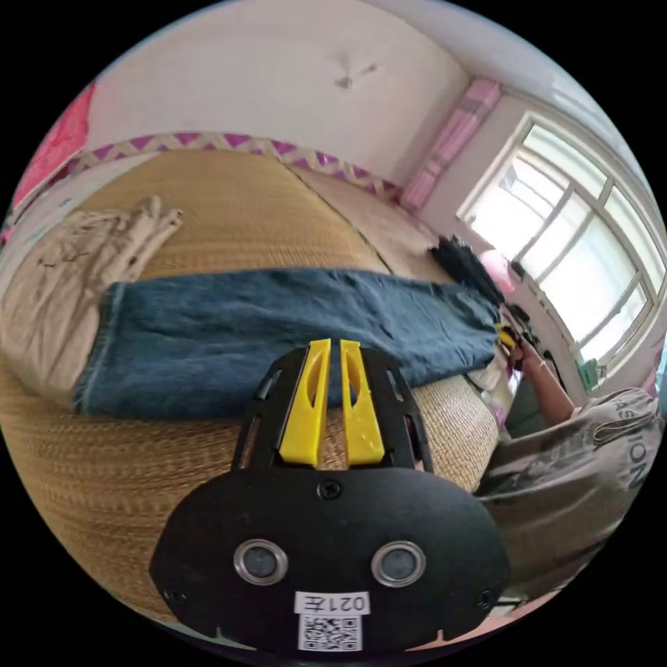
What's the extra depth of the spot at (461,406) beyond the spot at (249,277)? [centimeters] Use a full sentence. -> Along the optical axis, the spot at (461,406) is offset behind the spot at (249,277) by 5.1 centimeters.
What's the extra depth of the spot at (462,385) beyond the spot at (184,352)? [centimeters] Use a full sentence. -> Along the optical axis, the spot at (462,385) is offset behind the spot at (184,352) by 21.2 centimeters.
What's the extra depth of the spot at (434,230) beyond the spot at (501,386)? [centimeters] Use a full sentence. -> Along the optical axis, the spot at (434,230) is offset behind the spot at (501,386) by 167.4 centimeters.
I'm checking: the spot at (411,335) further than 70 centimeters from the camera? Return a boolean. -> False
